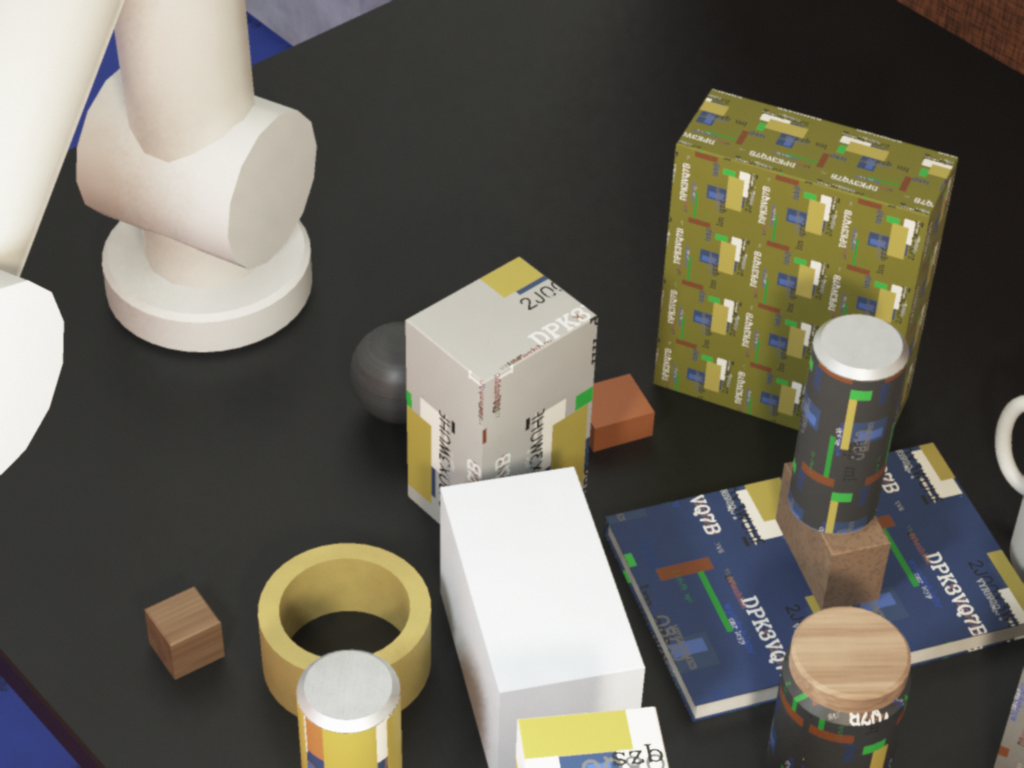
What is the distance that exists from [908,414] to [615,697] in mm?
370

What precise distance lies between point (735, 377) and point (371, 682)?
0.42m

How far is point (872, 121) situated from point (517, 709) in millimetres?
693

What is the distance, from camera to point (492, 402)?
49.59 inches

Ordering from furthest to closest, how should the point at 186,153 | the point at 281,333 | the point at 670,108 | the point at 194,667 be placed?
the point at 670,108
the point at 281,333
the point at 186,153
the point at 194,667

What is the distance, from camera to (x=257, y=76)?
5.595ft

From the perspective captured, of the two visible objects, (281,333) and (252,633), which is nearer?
(252,633)

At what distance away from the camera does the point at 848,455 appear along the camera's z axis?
1228 mm

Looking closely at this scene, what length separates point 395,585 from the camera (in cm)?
128.2

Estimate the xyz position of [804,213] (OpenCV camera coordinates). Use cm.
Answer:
(17.7, -10.3, 131.7)

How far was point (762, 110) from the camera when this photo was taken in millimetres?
1349

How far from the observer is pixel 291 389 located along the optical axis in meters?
1.45

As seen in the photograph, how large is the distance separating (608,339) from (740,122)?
217mm

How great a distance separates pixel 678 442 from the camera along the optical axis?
142.7 cm

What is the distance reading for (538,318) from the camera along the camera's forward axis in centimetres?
128.2

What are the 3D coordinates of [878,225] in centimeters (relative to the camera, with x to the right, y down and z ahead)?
(21.9, -9.5, 129.9)

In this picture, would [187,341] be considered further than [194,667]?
Yes
